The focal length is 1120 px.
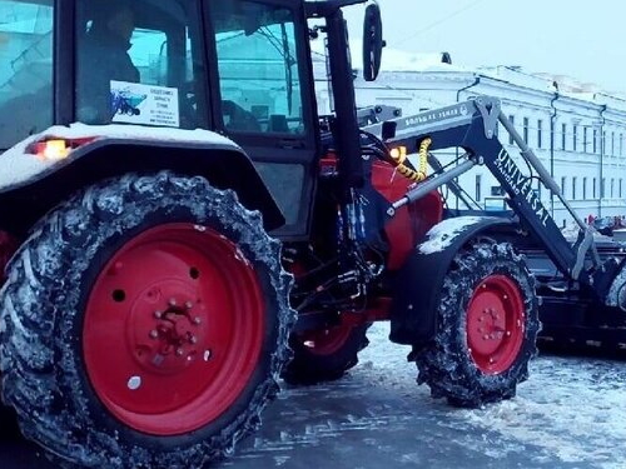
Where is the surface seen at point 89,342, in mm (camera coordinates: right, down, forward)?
(-997, 483, 5291)

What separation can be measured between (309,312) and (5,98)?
7.08 ft

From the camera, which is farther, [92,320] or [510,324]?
[510,324]

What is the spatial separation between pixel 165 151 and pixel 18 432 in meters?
2.28

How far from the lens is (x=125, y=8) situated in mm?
5853

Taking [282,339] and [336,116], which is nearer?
[282,339]

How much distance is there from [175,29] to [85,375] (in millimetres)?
1955

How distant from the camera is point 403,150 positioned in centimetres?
784

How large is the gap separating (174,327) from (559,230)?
434 centimetres

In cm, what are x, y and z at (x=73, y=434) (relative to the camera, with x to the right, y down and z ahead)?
(-103, 87, 511)

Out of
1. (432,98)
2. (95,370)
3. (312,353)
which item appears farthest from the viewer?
(432,98)

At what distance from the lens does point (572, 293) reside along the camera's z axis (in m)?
9.46

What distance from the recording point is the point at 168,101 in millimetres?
5929

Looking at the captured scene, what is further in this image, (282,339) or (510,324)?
(510,324)

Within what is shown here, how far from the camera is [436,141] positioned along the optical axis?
26.5 feet

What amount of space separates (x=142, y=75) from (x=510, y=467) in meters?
2.81

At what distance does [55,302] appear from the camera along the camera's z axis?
16.4 ft

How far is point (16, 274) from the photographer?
503 cm

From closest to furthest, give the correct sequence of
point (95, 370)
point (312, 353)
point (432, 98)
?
1. point (95, 370)
2. point (312, 353)
3. point (432, 98)

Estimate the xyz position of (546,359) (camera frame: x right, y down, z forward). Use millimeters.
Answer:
(2029, 1096, 9675)

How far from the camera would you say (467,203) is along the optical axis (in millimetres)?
8804

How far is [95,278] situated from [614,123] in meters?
62.1

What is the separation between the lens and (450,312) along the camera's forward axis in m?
7.15
